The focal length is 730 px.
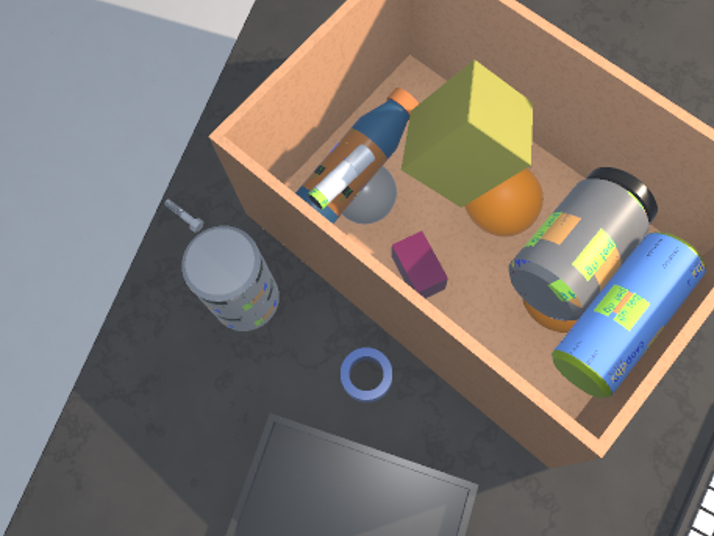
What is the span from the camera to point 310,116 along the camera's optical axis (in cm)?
69.7

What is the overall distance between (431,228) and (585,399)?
0.707 feet

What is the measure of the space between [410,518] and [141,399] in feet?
0.895

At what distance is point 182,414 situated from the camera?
2.273ft

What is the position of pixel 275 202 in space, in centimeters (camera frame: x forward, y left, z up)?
(60.4, 6.7, 5.4)

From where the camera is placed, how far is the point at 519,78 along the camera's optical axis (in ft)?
2.257

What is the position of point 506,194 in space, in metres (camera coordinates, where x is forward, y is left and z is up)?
(0.665, -0.136, 0.067)

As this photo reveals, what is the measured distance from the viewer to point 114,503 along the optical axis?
0.671 metres

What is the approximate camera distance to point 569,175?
2.451ft

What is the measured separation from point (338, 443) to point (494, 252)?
9.38 inches

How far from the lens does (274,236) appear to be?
74.0 centimetres

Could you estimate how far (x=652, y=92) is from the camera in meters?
0.585

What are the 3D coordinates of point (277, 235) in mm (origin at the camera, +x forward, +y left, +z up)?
(720, 78, 33)

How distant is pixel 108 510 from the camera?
670 millimetres

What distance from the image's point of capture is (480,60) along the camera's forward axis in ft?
2.326
